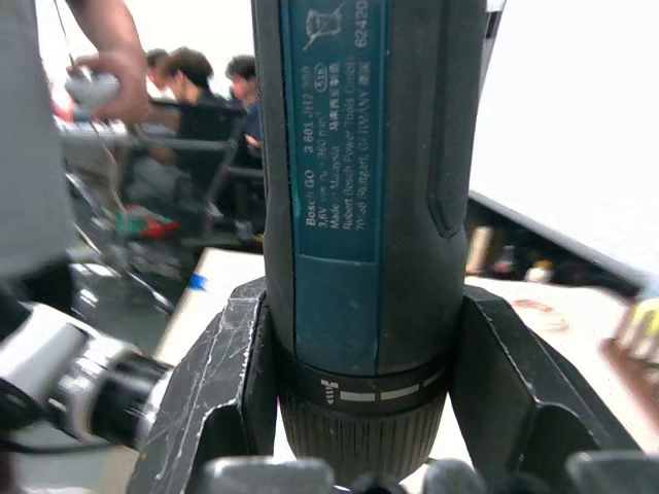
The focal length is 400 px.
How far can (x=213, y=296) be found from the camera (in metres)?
0.563

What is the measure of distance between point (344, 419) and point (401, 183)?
4.5 cm

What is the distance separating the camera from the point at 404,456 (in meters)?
0.083

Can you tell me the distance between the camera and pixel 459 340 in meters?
0.081

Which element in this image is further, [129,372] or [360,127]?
[129,372]

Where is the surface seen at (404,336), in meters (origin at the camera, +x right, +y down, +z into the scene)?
(0.012, 0.015, 0.068)

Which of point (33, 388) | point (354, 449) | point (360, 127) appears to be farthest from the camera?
point (33, 388)

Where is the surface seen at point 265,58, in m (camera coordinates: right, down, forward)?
(-0.010, -0.028, 0.060)

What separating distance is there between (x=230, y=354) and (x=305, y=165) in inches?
1.25

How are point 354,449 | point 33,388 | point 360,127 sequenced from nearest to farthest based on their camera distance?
point 360,127 → point 354,449 → point 33,388

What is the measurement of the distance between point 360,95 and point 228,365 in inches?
1.75

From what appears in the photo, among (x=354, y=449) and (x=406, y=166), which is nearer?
(x=406, y=166)

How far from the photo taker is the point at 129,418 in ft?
0.810

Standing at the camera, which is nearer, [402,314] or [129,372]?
[402,314]

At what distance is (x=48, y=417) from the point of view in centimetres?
24.8

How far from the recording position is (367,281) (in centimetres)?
6.3

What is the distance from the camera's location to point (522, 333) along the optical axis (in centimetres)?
6.8

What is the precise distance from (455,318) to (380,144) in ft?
0.122

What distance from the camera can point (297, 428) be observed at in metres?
0.084

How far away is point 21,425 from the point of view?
24.5cm

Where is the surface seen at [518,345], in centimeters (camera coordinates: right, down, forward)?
(3.0, 1.6, 6.5)

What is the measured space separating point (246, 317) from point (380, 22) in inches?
2.03
